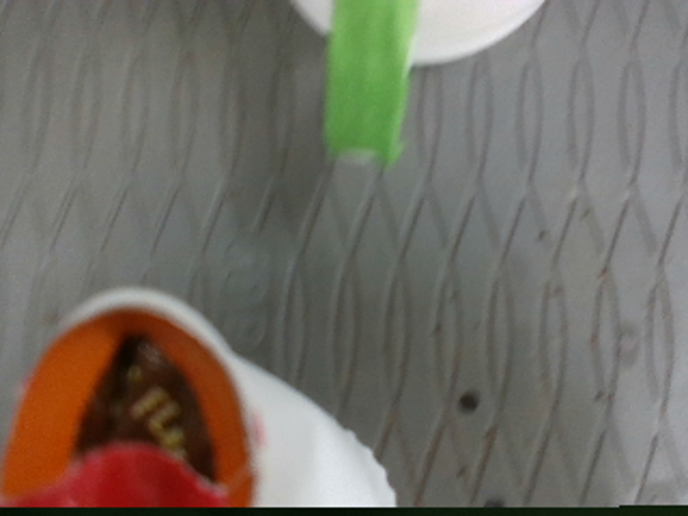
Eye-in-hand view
Measured from the camera, point (596, 375) is 126 millimeters away.
From where the picture was taken, point (426, 379) is about 127 millimeters away.
Point (224, 149) has a depth from the camera of 134 millimeters.
In the real scene, point (596, 375) and point (426, 379) are separated by 32 millimeters, point to point.
Point (486, 39) sits 134 millimeters from the camera.
The direct distance between point (486, 39) and point (469, 349) works out to 62 millimeters.
The depth of point (362, 340) is 128 millimeters.
From the lens, point (469, 349) is about 128 millimeters away.
